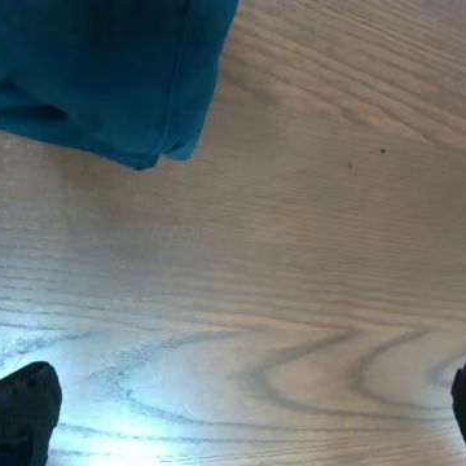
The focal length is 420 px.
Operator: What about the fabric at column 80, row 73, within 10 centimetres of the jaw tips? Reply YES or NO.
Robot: NO
